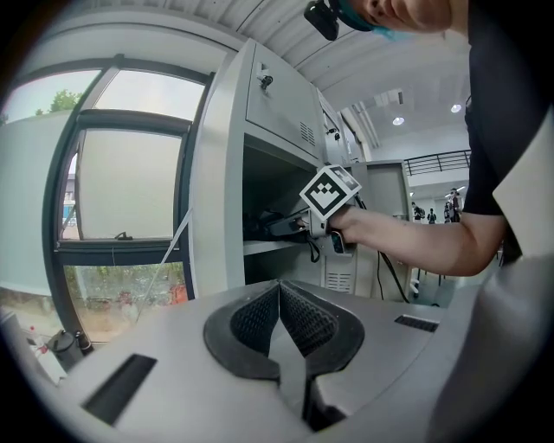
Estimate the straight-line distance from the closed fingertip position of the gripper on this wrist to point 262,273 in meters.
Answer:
0.532

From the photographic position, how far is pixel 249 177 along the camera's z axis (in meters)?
0.493

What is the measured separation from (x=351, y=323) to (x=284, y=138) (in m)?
0.339

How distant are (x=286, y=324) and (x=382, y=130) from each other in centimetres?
672.2

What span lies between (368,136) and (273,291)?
21.880ft

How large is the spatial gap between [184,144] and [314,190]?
97.1cm

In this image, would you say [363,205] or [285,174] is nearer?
[363,205]

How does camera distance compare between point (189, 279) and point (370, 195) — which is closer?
point (370, 195)

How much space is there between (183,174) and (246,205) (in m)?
0.492

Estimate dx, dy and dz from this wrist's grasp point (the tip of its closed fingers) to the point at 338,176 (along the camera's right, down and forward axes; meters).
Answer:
(0.086, -0.122, 0.079)

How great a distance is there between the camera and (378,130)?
12.736 ft

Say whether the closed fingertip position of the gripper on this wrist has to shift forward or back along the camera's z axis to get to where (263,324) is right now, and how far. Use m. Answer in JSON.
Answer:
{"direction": "back", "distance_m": 0.029}

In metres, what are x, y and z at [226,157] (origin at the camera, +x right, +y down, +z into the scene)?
(-0.082, -0.099, 0.187)

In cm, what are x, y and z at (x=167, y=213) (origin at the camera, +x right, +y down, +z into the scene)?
(-68.1, -4.4, 66.3)

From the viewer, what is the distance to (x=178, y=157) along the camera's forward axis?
0.693 m

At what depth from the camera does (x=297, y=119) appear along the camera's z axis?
322 millimetres

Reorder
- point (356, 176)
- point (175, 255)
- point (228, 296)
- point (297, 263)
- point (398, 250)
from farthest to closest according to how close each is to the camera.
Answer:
point (175, 255) > point (297, 263) > point (356, 176) > point (398, 250) > point (228, 296)

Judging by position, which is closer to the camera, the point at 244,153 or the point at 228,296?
the point at 228,296

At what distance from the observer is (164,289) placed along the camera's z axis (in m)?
0.633

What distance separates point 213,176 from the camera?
233mm

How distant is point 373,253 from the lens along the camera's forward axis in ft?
0.985

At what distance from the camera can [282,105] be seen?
0.282 meters

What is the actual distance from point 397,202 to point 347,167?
0.172m

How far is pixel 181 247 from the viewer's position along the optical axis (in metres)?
0.667

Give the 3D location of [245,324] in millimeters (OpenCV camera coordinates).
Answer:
(-20, 63, 66)

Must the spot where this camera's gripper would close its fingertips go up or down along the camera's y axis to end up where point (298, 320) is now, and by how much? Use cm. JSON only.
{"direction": "down", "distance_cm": 1.9}

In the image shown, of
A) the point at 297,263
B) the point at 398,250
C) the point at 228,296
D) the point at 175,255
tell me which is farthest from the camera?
the point at 175,255
